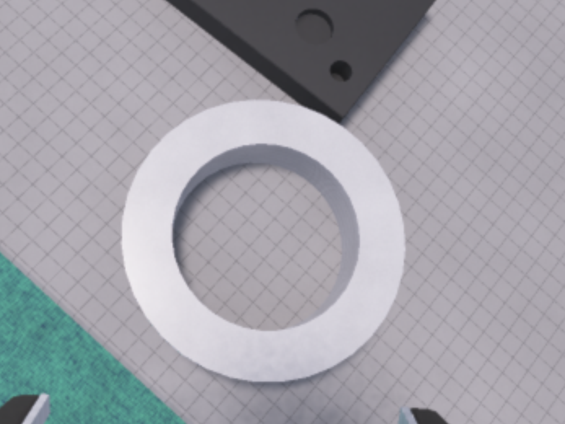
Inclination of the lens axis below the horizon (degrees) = 72
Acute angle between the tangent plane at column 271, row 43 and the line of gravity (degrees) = 90
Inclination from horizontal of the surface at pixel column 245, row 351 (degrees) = 0
